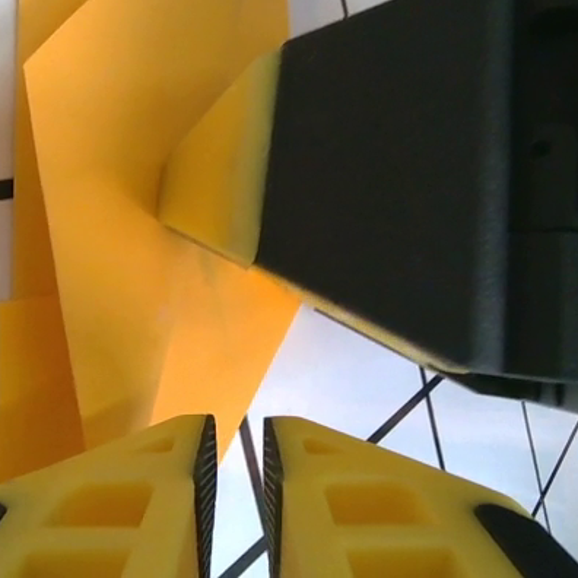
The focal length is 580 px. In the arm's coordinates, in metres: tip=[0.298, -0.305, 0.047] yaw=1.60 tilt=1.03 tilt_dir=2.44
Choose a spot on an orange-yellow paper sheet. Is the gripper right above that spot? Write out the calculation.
Orange-yellow paper sheet: pixel (129, 329)
Where the gripper would land: (112, 426)
Offset right in the image: about 0.004 m
Offset up in the image: about 0.020 m
Image right, in the arm's axes = (cos(yaw), sin(yaw)) = (cos(1.60), sin(1.60)) = (-0.029, 1.000)
Image up, in the arm's axes = (-sin(yaw), cos(yaw)) = (-1.000, -0.029)
Move = offset right * image right + offset up * image up = 0.004 * (-0.029, 1.000) + 0.020 * (-1.000, -0.029) = (-0.020, 0.003) m
New position = tip + move = (0.298, -0.305) + (-0.020, 0.003) = (0.278, -0.302) m
Distance to move = sqrt((-0.020)^2 + 0.003^2) = 0.02022 m
Lined up (within 0.02 m)? 0.02022 >= 0.02, so no
